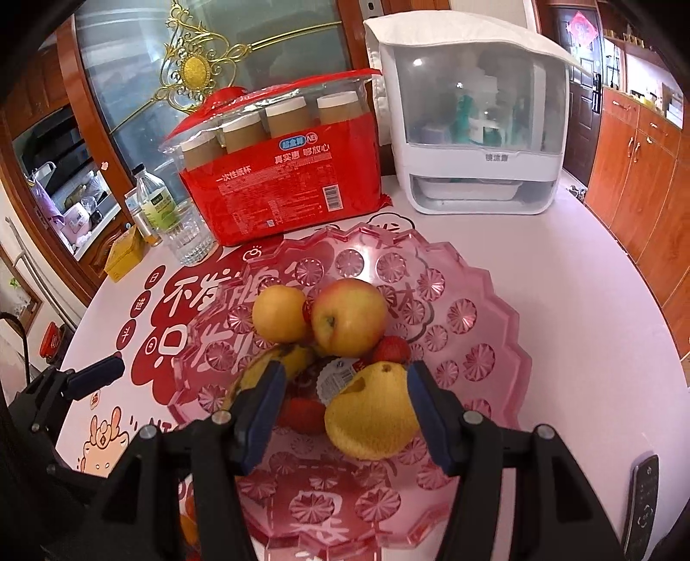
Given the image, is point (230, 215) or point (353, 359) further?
point (230, 215)

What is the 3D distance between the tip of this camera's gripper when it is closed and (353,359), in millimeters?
114

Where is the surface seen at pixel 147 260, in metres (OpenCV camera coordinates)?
(-0.460, -0.085, 0.481)

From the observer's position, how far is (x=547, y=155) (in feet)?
0.777

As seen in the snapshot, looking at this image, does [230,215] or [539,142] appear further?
[230,215]

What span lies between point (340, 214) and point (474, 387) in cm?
30.6

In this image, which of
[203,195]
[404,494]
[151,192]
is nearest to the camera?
[404,494]

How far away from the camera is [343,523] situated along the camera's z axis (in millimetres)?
112

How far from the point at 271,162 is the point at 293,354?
24.9 cm

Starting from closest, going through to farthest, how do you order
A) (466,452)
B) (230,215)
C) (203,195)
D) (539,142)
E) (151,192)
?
(466,452), (539,142), (203,195), (230,215), (151,192)

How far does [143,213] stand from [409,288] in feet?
1.982

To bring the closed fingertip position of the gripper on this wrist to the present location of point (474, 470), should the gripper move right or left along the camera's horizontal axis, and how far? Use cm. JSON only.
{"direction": "right", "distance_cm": 3.3}

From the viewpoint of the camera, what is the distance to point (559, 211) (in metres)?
0.326

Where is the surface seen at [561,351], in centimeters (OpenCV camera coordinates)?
(21.8, 5.5, 19.7)

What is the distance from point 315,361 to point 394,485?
140 mm

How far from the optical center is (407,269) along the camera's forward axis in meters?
0.246

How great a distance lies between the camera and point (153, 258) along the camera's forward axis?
47.6cm

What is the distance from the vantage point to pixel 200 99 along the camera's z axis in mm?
362

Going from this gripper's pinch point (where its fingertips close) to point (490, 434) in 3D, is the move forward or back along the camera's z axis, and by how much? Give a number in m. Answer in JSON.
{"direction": "back", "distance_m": 0.064}

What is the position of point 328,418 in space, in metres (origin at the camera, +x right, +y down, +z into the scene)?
(-0.012, 0.081, 0.163)

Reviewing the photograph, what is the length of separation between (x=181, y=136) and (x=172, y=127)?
25.1 centimetres

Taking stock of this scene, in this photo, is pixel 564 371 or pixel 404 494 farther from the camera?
pixel 564 371

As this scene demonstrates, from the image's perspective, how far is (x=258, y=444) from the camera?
7.2cm

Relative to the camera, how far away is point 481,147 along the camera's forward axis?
255mm

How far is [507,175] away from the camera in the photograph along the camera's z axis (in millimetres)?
271

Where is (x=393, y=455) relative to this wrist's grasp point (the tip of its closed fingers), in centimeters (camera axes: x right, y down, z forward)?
(3.1, 6.9, 2.2)

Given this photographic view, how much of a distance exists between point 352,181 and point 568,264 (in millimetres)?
325
